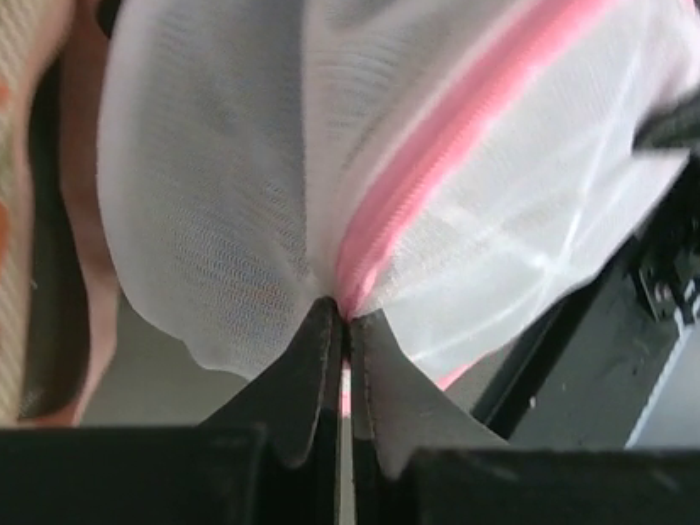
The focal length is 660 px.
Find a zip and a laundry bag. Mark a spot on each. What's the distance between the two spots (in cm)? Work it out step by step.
Zip: at (441, 143), depth ≈ 12.8 cm
Laundry bag: at (377, 97), depth ≈ 13.2 cm
Offset in the image plane ≈ 1.6 cm
Depth offset = 13.2 − 12.8 = 0.4 cm
Straight-line distance = √(offset in the image plane² + depth offset²) = √(1.6² + 0.4²) = 1.6 cm
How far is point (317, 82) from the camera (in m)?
0.138
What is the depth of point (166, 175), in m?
0.173
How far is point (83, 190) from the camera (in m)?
0.208
